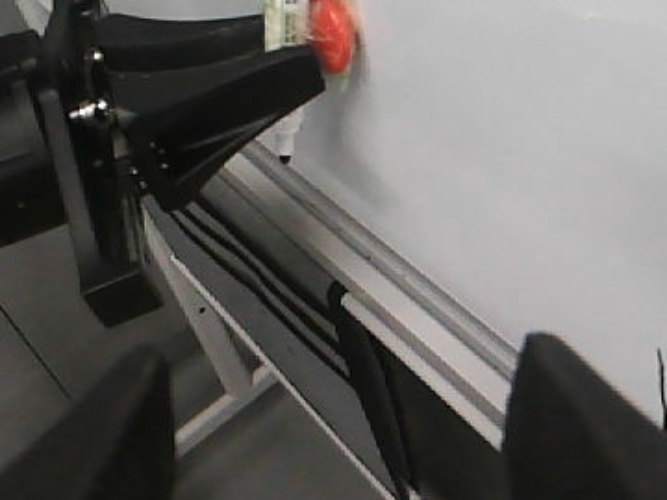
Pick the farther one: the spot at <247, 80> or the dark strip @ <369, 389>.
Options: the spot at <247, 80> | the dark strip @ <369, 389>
the dark strip @ <369, 389>

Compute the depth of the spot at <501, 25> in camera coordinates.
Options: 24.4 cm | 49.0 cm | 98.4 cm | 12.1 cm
24.4 cm

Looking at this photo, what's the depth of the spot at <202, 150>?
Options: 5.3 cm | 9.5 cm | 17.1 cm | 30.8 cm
30.8 cm

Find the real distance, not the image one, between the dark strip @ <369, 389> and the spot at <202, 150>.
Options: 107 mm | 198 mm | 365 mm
365 mm

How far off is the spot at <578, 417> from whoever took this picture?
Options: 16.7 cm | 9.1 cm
9.1 cm

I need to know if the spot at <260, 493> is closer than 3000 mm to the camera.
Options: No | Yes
Yes

